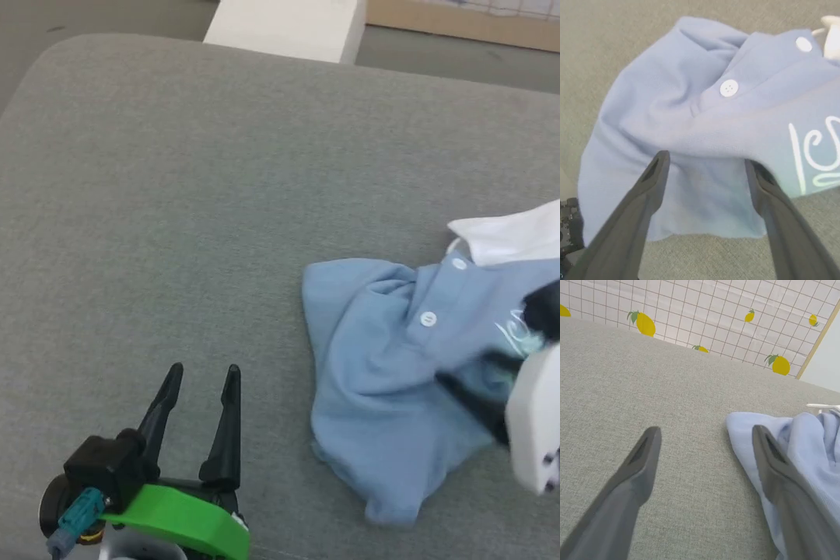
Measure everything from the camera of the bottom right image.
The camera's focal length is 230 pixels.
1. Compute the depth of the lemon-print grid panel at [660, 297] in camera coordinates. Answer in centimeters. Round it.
Estimated at 85 centimeters.
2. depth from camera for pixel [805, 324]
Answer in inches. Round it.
About 34 inches.
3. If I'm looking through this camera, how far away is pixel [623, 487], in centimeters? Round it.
About 7 centimeters from the camera.
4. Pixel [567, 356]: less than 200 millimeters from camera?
no
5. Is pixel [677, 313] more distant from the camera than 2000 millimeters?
no
